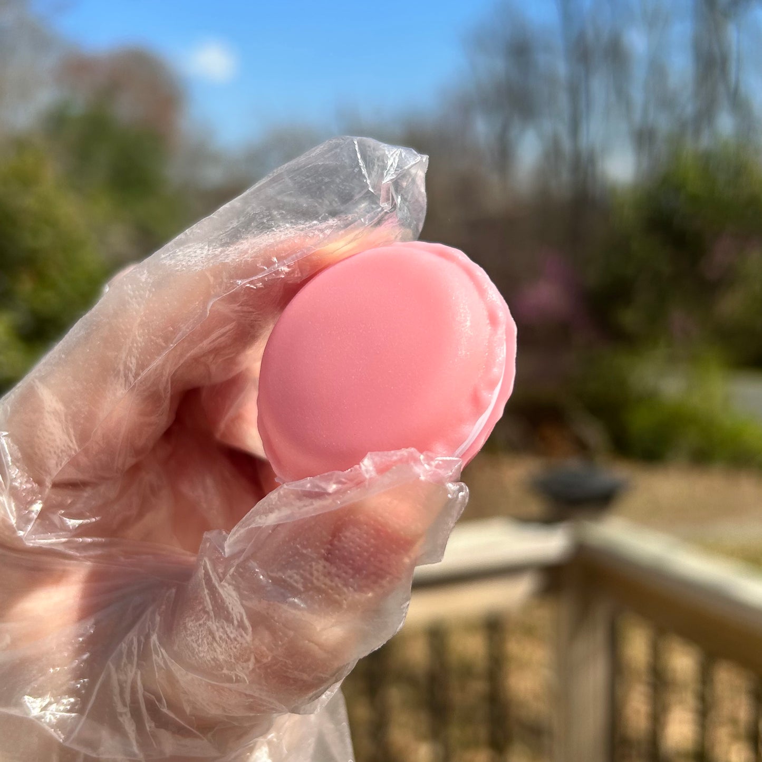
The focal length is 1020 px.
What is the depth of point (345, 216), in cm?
17.1
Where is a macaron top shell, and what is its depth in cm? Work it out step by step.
Pixel: (385, 360)
Edge pixels: (258, 424), (502, 301)
Apparent size = sqrt((502 - 258)^2 + (424 - 301)^2) = 273 px
Real size: about 4.3 cm
Depth = focal length * real size / apparent size = 1020 * 4.3 / 273 = 16.1 cm
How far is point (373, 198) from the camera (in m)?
0.17
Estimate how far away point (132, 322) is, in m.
0.17
